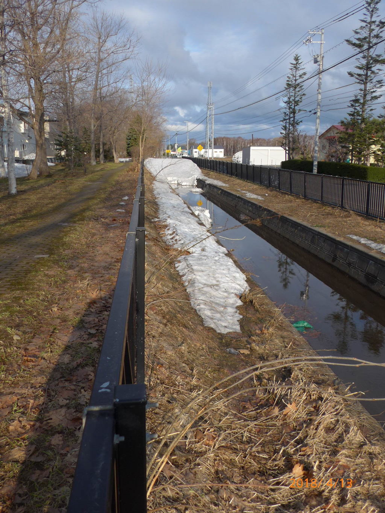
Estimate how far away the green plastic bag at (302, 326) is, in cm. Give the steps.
Edge pixels: (292, 323), (312, 327)
Physical span ≈ 36.5 cm
Span in the image = √((312 - 292)² + (327 - 323)²) = 20 px
Focal length ≈ 430 px
Distance from the camera = focal length × physical span / span in the image = 430 × 36.5 / 20 = 784.8 cm
